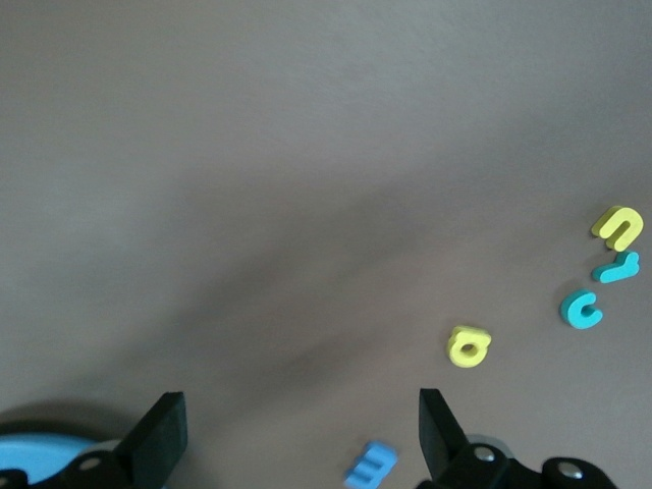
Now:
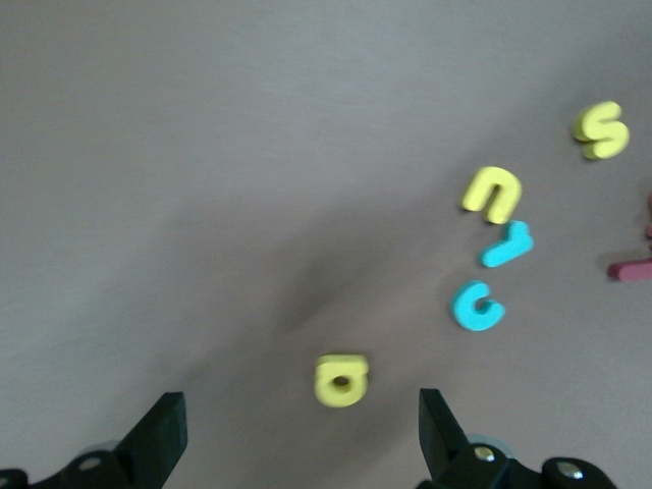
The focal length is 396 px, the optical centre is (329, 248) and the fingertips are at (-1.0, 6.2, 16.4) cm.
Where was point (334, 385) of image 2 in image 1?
[462, 350]
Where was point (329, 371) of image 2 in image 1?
[462, 338]
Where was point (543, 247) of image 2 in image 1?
[645, 274]
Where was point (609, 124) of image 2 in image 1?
out of view
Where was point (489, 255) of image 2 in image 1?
[603, 273]
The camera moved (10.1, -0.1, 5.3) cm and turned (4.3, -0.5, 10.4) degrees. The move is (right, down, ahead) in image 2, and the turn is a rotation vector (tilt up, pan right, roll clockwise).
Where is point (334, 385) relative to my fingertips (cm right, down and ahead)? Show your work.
Match in image 1: (462, 350)
Lens distortion: small
Without the rotation = (462, 350) rotated by (-4.3, 0.5, -10.4) degrees = (488, 356)
Disparity in x = 488 − 334 = 154 px
Pixels from centre = 488 − 329 = 159 px
Depth = (focal length × move right − pixels from centre × move ahead) ÷ disparity = (396 × 10.1 − 159 × 5.3) ÷ 154 = (3999.6 − 842.7) ÷ 154 = 3156.9 ÷ 154 = 20.5 cm
Right of the camera = (x − centre x) × depth ÷ focal length = (334 − 329) × 20.5 ÷ 396 = 0.3 cm
Down from the camera = (y − centre y) × depth ÷ focal length = (385 − 248) × 20.5 ÷ 396 = 7.1 cm
From the fingertips = (right, down, depth) − fingertips = (0.3, 7.1, 20.5) − (-1.0, 6.2, 16.4) = (1.3, 0.9, 4.1) cm
Between the fingers? no
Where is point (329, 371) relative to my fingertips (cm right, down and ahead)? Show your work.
Match in image 1: (462, 338)
Lens distortion: small
Without the rotation = (462, 338) rotated by (-4.3, 0.5, -10.4) degrees = (485, 343)
Disparity in x = 485 − 329 = 156 px
Pixels from centre = 485 − 329 = 156 px
Depth = (focal length × move right − pixels from centre × move ahead) ÷ disparity = (396 × 10.1 − 156 × 5.3) ÷ 156 = (3999.6 − 826.8) ÷ 156 = 3172.8 ÷ 156 = 20.3 cm
Right of the camera = (x − centre x) × depth ÷ focal length = (329 − 329) × 20.3 ÷ 396 = 0.0 cm
Down from the camera = (y − centre y) × depth ÷ focal length = (371 − 248) × 20.3 ÷ 396 = 6.3 cm
From the fingertips = (right, down, depth) − fingertips = (0.0, 6.3, 20.3) − (-1.0, 6.2, 16.4) = (1.0, 0.1, 3.9) cm
Between the fingers? no
